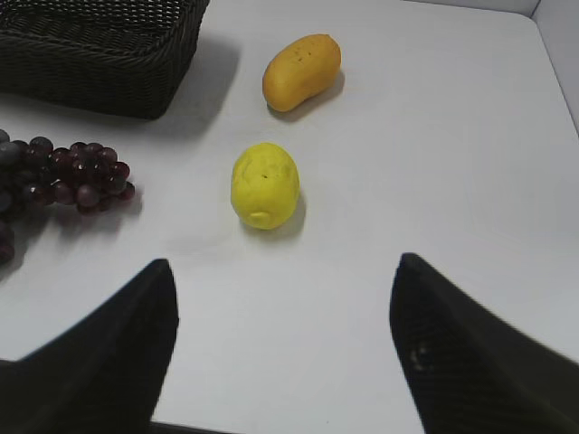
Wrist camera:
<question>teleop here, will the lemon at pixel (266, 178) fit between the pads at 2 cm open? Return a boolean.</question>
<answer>False</answer>
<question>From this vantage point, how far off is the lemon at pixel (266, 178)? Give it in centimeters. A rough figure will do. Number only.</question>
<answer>34</answer>
